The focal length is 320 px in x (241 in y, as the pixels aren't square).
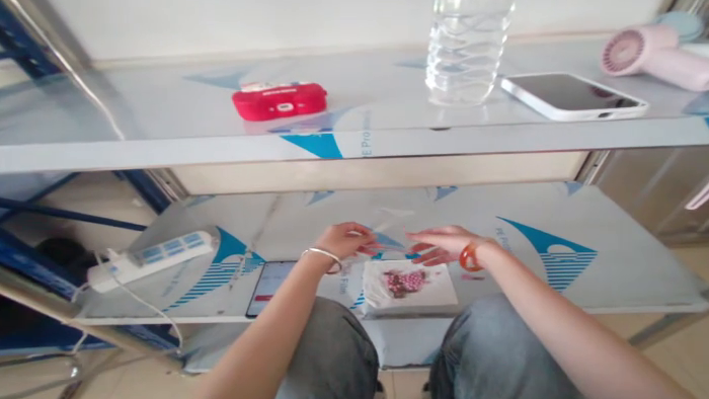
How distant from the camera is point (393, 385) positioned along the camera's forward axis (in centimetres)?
86.2

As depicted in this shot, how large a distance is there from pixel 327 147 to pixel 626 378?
333mm

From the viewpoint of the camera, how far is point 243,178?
1.022 meters

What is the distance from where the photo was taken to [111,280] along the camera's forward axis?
66.0 cm

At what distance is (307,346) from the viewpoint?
323mm

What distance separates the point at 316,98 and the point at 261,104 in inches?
2.06

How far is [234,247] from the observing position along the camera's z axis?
76.8 cm

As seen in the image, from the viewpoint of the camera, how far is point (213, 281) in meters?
0.674

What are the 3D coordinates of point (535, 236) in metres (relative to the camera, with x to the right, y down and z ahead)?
(0.403, 0.109, 0.689)

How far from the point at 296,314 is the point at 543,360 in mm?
244

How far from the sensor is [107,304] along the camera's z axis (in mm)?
646

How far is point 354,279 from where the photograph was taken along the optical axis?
2.112 ft

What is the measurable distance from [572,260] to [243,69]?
76.1cm

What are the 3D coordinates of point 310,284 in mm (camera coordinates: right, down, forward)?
(-46, 123, 350)

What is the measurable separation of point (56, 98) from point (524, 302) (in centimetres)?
95.3

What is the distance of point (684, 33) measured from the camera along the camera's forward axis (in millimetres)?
366

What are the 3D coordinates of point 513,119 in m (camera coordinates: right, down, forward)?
(0.162, -0.108, 0.325)
